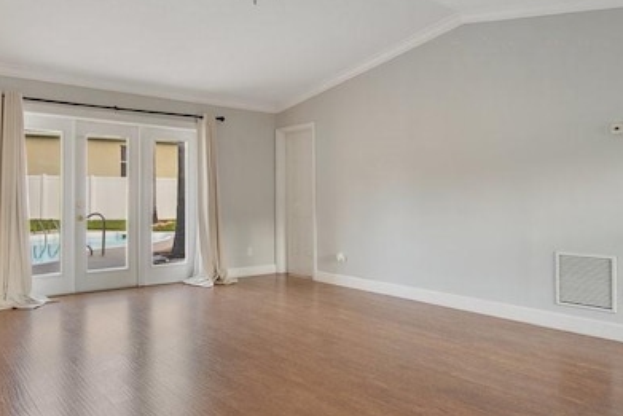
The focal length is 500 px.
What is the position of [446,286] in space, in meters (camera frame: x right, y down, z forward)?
(1.46, 0.85, 5.64)

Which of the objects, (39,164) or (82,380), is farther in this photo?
(39,164)

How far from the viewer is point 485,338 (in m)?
4.47

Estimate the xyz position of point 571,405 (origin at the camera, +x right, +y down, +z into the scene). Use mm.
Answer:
(1511, 1154, 3112)

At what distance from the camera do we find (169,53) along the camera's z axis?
17.6 feet

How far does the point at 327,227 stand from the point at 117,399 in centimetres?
440

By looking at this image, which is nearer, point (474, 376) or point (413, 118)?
point (474, 376)

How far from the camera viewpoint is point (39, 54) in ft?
16.4

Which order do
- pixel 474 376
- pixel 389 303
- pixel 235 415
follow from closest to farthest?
pixel 235 415, pixel 474 376, pixel 389 303

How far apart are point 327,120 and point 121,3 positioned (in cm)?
341

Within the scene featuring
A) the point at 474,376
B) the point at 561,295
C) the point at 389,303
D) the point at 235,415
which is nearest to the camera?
the point at 235,415

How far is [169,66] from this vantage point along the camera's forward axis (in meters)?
5.70

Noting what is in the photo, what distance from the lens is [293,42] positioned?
549 cm

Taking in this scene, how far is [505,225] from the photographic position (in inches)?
203

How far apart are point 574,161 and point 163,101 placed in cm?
485

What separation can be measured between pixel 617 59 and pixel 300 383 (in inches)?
148

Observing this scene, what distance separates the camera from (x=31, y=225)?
5499mm

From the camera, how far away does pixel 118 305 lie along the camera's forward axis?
5.41 metres

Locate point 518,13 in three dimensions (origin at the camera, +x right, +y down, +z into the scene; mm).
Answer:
(1974, -1878, 4903)

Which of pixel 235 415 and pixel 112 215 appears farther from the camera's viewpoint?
pixel 112 215

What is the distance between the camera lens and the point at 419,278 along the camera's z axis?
5905 mm

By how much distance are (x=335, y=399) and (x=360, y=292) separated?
3.36 meters

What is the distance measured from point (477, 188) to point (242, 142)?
3.50 meters
